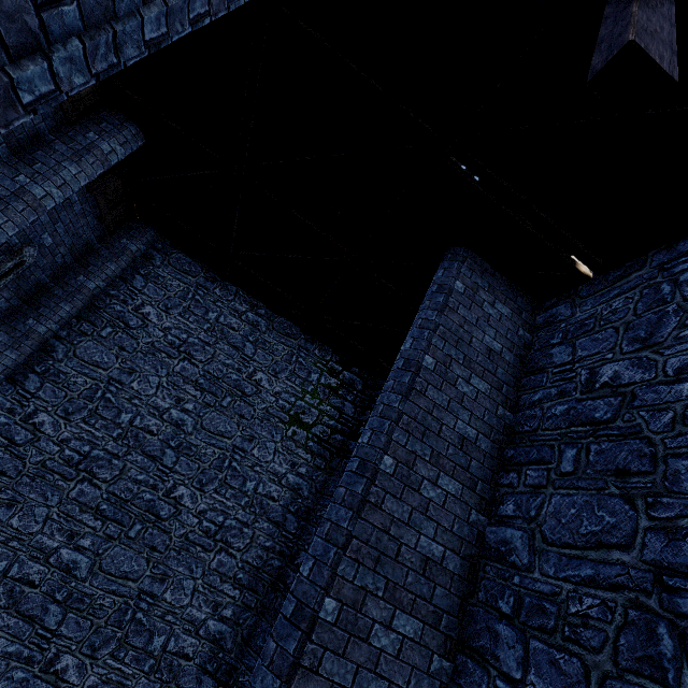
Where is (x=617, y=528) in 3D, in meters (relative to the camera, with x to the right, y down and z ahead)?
(2.40, 1.62, 3.02)

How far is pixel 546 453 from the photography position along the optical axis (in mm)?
4113

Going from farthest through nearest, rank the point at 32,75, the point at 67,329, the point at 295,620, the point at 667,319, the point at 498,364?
the point at 67,329 > the point at 498,364 > the point at 667,319 > the point at 295,620 > the point at 32,75

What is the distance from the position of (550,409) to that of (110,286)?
10.5 m

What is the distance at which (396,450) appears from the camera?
411 cm

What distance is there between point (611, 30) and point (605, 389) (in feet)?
10.9

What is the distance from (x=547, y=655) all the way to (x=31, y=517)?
943cm

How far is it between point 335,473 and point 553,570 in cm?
685

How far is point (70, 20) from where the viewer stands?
1.48 meters

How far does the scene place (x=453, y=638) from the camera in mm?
3666

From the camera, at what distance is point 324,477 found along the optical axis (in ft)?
31.7

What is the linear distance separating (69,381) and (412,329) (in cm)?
830

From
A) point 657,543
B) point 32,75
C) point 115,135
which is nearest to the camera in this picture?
point 32,75

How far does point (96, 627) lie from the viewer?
279 inches

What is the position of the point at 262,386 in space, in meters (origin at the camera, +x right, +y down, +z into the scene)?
(-2.35, 1.23, 9.95)

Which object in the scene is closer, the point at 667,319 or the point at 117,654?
the point at 667,319

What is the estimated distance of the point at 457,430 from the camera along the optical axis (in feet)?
14.9

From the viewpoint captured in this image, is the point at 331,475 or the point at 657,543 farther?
the point at 331,475

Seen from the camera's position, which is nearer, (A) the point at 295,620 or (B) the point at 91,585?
(A) the point at 295,620

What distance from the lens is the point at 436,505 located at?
4082mm

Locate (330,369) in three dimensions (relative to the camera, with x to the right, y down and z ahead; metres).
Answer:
(-0.43, 0.80, 10.93)

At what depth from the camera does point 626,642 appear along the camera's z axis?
8.34 ft

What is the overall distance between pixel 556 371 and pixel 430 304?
6.41ft
